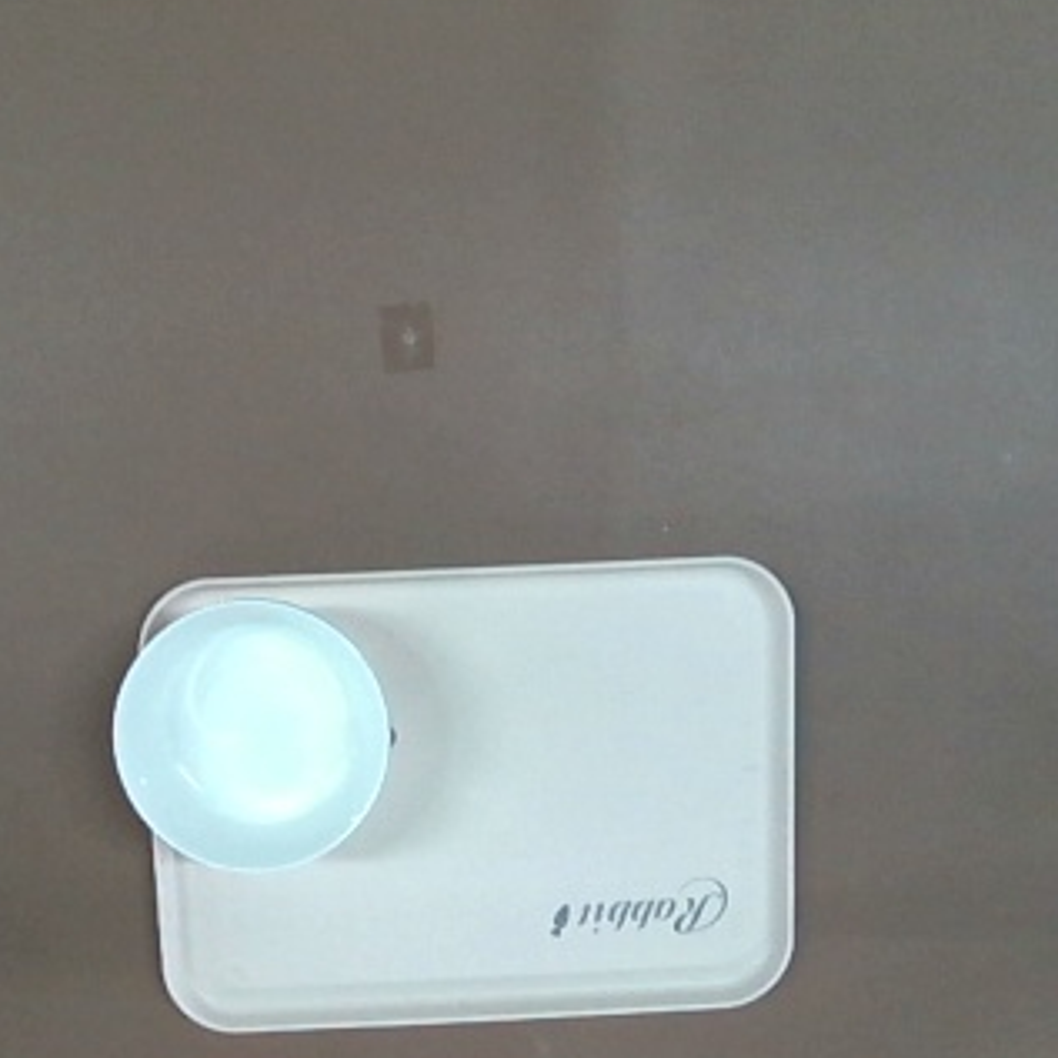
Width of the white bowl greater than 29 centimetres? Answer in JSON.
Answer:
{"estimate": false}
How far back from the lens is the white bowl? (in cm) Answer in JSON.
Answer:
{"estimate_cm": 59.6}
How far is the white bowl at (x=255, y=732) located from the beige tray at (x=632, y=759)? (in cm) Answer in JSON.
Answer:
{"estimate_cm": 18.0}
